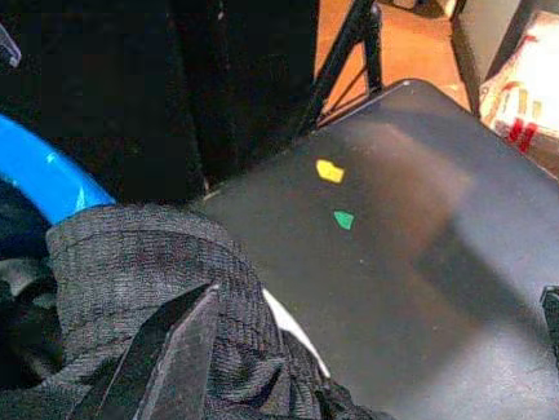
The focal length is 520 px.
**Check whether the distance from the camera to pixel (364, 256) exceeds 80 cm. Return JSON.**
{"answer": false}

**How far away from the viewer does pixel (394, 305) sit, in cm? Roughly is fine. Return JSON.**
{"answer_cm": 42}

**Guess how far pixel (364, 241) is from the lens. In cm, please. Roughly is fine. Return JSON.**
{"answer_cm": 46}

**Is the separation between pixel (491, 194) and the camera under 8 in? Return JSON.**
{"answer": false}

